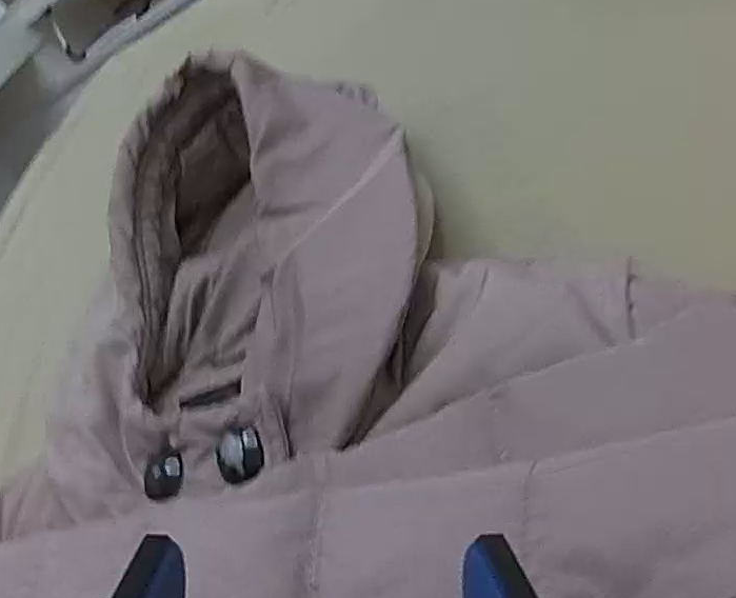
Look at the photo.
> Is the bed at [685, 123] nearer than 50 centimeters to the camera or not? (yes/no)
Yes
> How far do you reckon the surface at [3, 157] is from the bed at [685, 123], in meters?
2.237 meters
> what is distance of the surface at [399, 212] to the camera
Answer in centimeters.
28.3 centimeters
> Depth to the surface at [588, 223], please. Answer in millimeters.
302 millimeters
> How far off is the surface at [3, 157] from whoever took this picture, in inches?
77.9 inches
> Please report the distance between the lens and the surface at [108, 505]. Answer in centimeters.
29.1 centimeters
